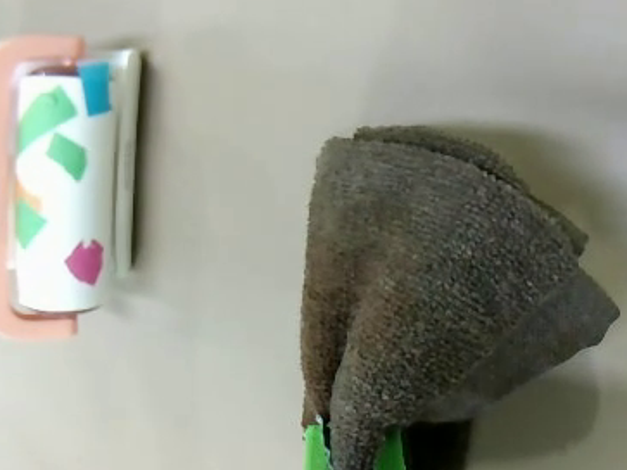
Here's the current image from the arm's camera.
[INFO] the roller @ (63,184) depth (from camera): 25 cm
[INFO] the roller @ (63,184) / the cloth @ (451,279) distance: 19 cm
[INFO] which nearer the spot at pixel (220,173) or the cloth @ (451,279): The cloth @ (451,279)
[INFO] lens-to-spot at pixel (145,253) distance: 30 cm
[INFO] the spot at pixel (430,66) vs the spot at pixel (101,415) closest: The spot at pixel (430,66)
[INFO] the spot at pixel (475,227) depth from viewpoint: 12 cm
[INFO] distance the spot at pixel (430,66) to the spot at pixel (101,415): 26 cm
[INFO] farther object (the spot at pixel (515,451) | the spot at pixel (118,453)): The spot at pixel (118,453)
